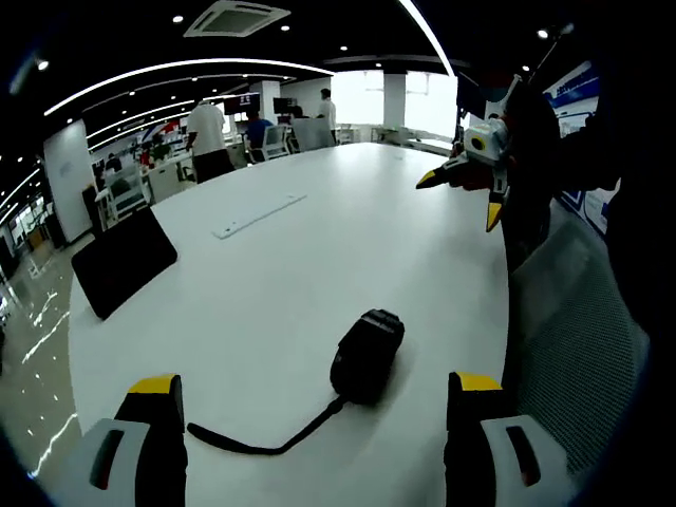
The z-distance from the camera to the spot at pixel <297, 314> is 0.300 m.
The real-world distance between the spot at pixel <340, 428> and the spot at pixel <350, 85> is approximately 6.670 m.
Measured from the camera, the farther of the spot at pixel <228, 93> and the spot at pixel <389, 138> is the spot at pixel <228, 93>.
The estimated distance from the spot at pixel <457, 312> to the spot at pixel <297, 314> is 0.234 m.
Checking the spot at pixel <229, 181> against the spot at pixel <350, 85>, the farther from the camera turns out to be the spot at pixel <350, 85>.
